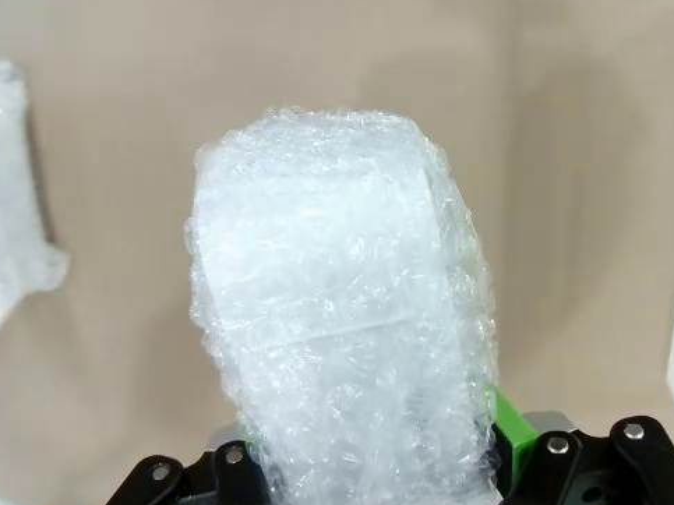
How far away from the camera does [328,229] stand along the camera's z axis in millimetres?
90

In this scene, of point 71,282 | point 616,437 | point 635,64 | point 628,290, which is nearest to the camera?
point 616,437

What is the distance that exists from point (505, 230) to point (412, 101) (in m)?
0.097

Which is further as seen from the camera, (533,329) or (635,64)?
(533,329)

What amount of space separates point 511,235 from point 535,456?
0.221 m

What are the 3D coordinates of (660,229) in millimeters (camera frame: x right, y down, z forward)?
(209, -14, 282)

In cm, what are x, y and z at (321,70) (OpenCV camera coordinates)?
(-1.0, -10.6, 28.5)

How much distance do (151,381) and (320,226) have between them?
0.338 metres

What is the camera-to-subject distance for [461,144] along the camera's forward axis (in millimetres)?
287

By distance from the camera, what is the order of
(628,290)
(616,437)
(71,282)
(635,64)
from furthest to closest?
(71,282)
(628,290)
(635,64)
(616,437)

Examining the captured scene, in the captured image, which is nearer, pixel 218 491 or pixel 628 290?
pixel 218 491

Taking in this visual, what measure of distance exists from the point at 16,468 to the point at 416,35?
57.8cm

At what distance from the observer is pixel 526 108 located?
27.4 cm

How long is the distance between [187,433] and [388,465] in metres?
0.332

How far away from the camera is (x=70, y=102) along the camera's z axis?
0.314 meters

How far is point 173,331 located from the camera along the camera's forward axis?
1.170 ft

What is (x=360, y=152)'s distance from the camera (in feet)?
0.300

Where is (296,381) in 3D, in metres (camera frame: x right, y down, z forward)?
(-0.008, 0.025, 0.096)

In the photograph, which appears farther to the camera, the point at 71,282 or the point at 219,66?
the point at 71,282

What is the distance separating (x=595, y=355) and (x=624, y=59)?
0.198 metres

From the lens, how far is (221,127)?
30.4cm

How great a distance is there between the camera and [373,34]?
0.274 m

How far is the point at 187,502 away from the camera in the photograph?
0.326 ft
